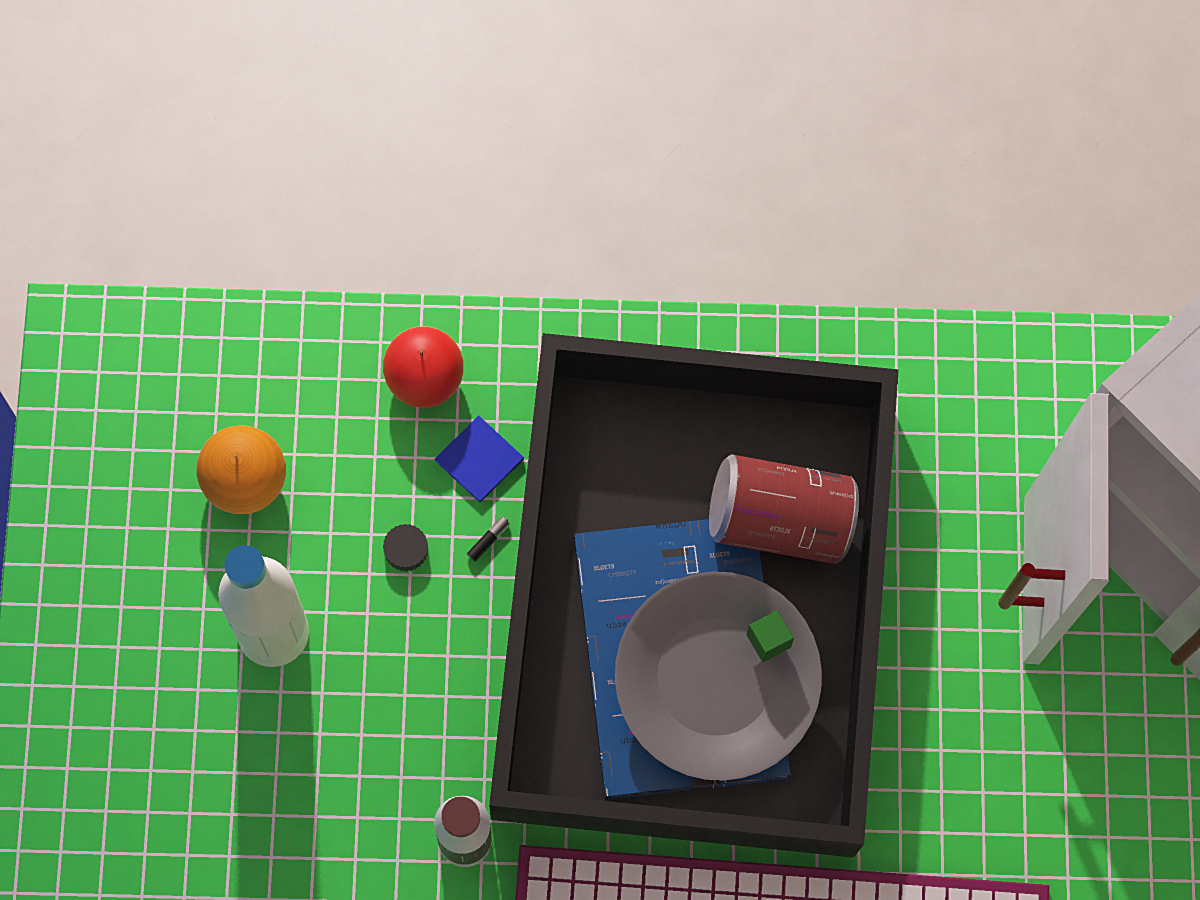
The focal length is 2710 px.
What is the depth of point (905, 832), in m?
2.236
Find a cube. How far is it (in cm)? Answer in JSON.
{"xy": [770, 636], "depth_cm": 220.1}
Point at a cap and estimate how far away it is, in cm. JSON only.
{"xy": [405, 547], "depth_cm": 228.1}
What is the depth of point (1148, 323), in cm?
236.7
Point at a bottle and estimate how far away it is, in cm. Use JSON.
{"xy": [463, 831], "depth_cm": 209.9}
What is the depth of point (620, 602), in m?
2.261
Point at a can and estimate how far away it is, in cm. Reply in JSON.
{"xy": [783, 509], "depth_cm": 221.4}
